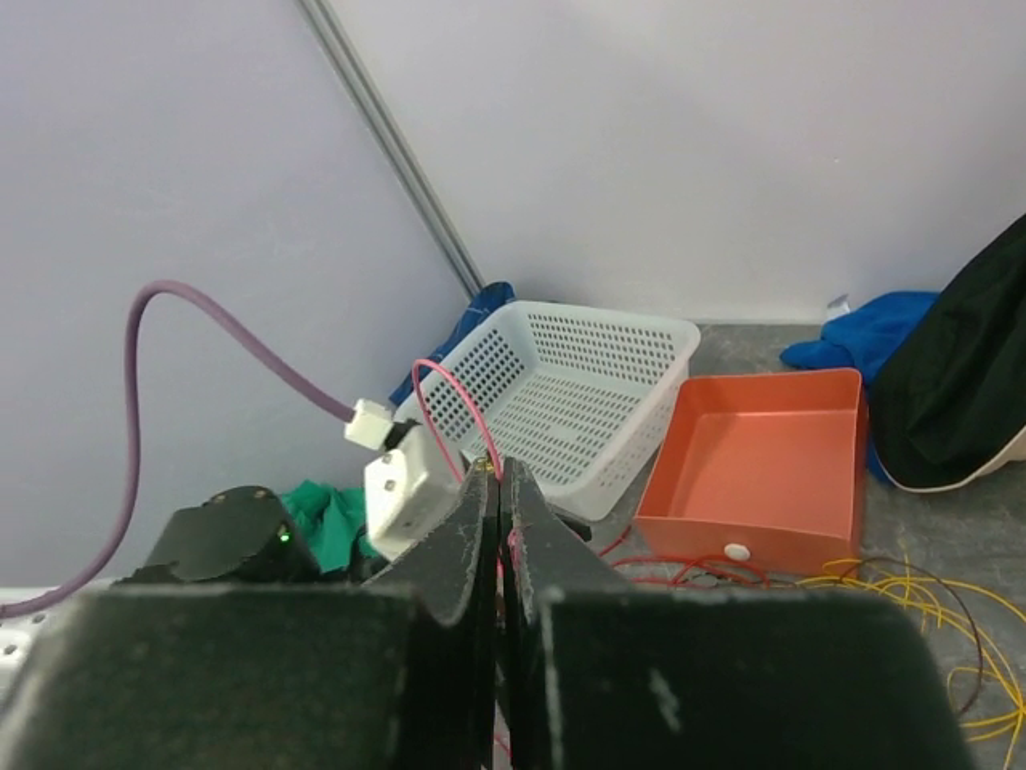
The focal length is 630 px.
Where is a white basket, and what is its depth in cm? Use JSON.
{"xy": [571, 385], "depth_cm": 88.0}
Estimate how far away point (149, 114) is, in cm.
73.0
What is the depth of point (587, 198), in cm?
85.7
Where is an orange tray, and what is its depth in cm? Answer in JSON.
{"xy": [760, 466], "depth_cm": 64.5}
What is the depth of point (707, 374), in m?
0.79
